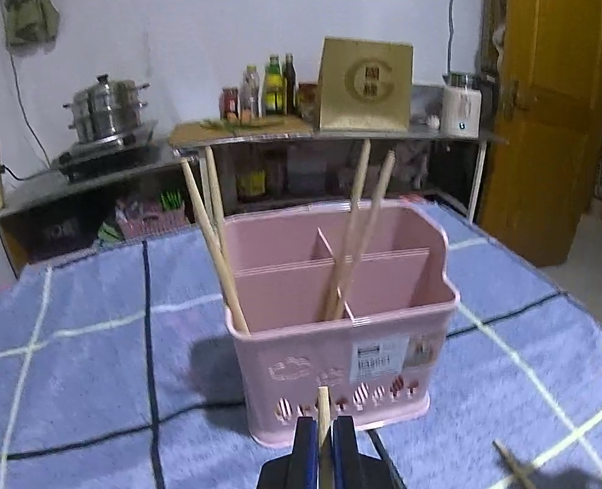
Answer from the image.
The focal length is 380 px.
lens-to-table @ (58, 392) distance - 11 in
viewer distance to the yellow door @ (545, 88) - 50 in
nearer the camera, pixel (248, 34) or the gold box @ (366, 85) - the gold box @ (366, 85)
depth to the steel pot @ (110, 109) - 42 in
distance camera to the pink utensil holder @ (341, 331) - 8 in
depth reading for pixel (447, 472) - 8 in
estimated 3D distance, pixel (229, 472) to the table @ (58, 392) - 8 in
